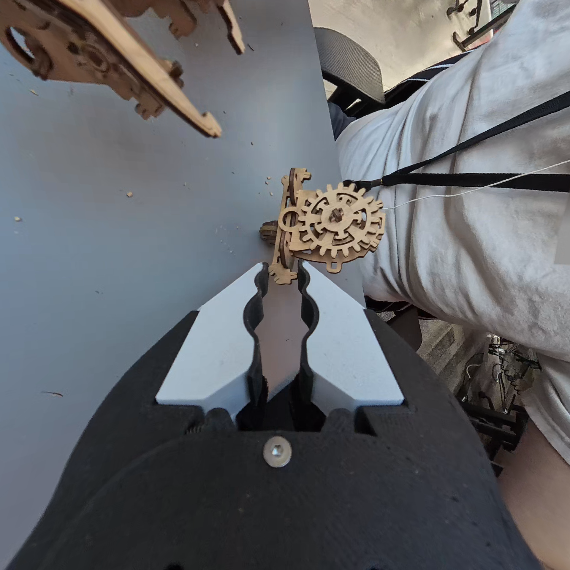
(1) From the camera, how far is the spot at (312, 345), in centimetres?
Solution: 8 cm
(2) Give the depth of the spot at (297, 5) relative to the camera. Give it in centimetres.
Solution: 21 cm
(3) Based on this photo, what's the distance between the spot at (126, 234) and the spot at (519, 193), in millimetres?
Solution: 304 mm
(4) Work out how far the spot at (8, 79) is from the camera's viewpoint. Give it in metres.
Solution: 0.10 m
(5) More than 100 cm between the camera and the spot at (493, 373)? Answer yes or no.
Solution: yes
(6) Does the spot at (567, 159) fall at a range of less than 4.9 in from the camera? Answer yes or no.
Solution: no
